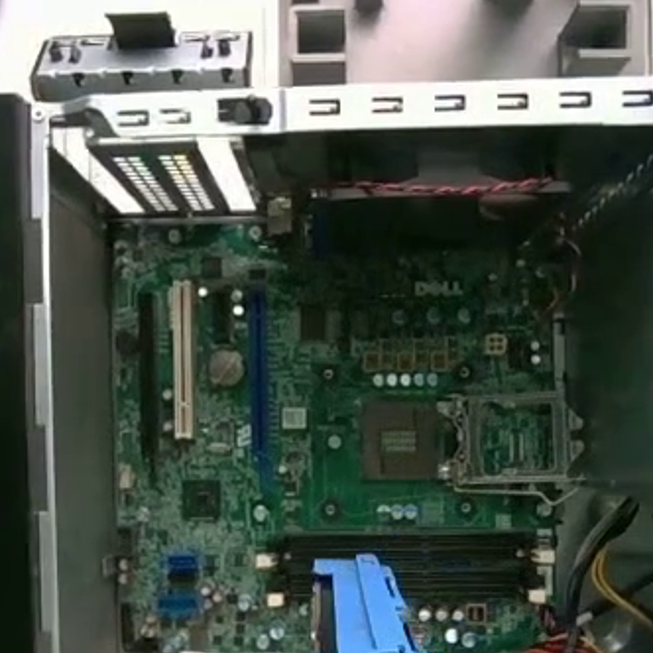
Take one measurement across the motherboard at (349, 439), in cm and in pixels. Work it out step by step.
Physical size ≈ 24.6 cm
Edge pixels: (119, 438), (572, 441)
Size in pixels = sqrt((572 - 119)^2 + (441 - 438)^2) = 453 px
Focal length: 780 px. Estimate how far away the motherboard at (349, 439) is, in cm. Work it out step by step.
Depth = focal length * physical size / size in pixels = 780 * 24.6 / 453 = 42.4 cm
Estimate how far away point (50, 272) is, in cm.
28.4
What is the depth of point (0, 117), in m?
0.277
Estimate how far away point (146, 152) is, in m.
0.304
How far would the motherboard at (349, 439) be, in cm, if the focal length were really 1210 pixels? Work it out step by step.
Depth = focal length * physical size / size in pixels = 1210 * 24.6 / 453 = 65.7 cm
